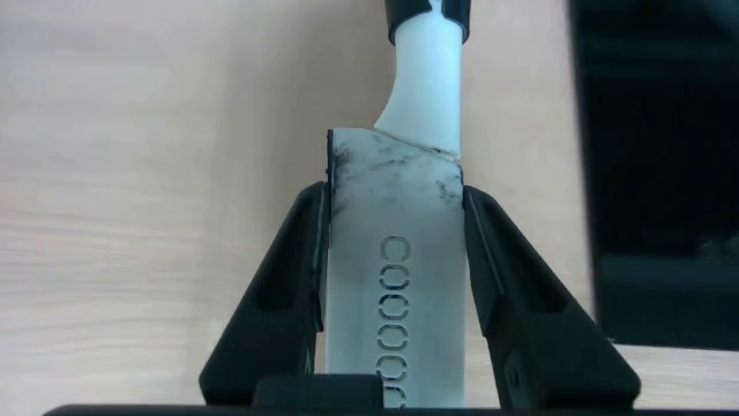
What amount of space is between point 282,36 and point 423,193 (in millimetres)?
197

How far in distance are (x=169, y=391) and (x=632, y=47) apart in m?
0.361

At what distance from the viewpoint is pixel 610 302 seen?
0.213m

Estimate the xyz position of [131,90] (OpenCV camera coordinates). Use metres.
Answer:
(-0.162, -0.080, 0.256)

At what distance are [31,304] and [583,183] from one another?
338 millimetres

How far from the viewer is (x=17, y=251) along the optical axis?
0.225 meters

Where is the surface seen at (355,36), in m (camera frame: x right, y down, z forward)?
(-0.008, -0.122, 0.267)

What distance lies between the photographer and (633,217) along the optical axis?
22.5 cm

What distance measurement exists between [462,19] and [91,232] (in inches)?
9.47

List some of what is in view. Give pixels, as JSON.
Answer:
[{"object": "blade", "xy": [394, 266]}]

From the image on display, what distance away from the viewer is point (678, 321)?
0.211 meters

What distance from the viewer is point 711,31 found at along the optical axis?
0.252m

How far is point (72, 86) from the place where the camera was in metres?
0.258

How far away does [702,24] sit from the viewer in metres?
0.254

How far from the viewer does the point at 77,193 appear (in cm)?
23.6
